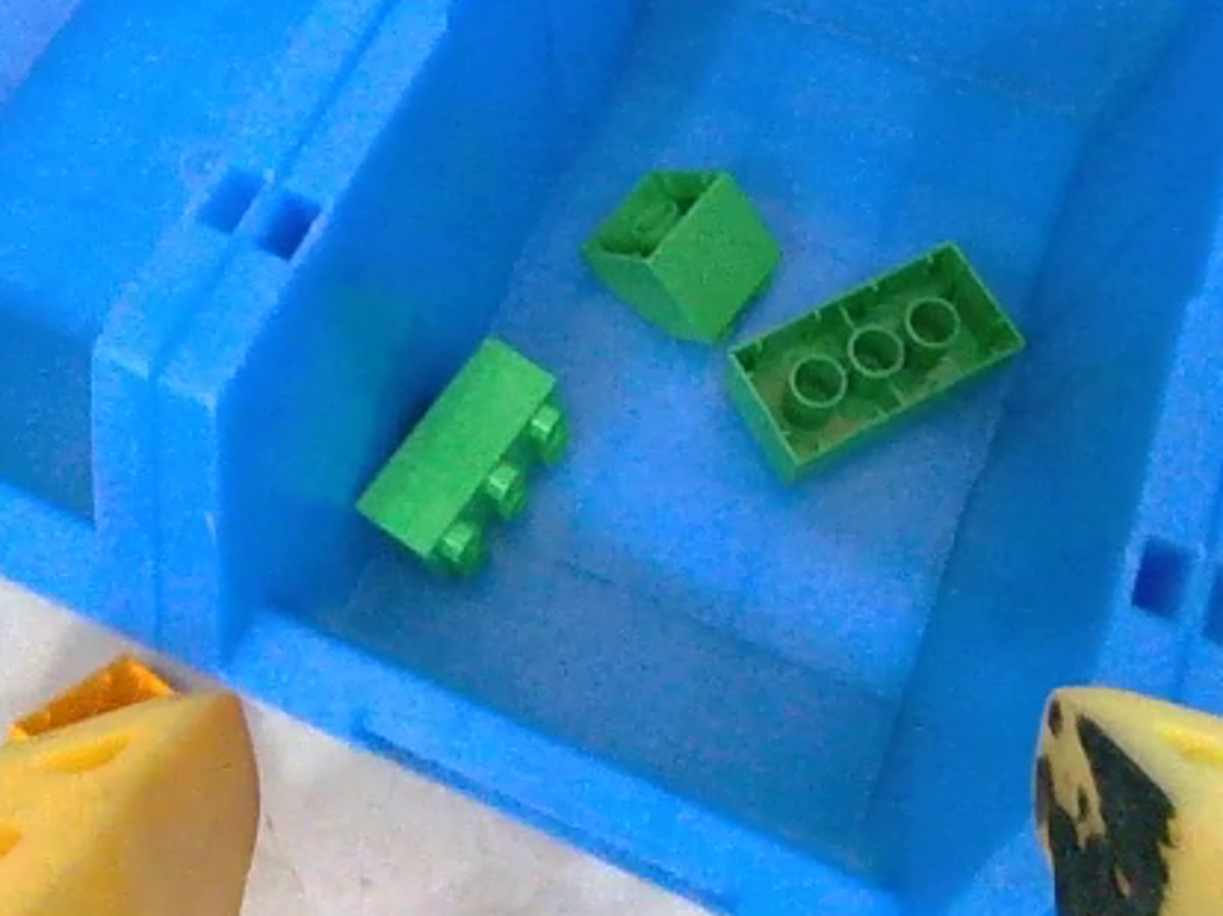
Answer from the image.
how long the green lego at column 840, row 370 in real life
about 0.067 m
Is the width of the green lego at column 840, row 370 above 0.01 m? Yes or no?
yes
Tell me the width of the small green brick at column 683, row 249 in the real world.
about 0.041 m
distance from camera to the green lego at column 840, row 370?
about 0.270 m
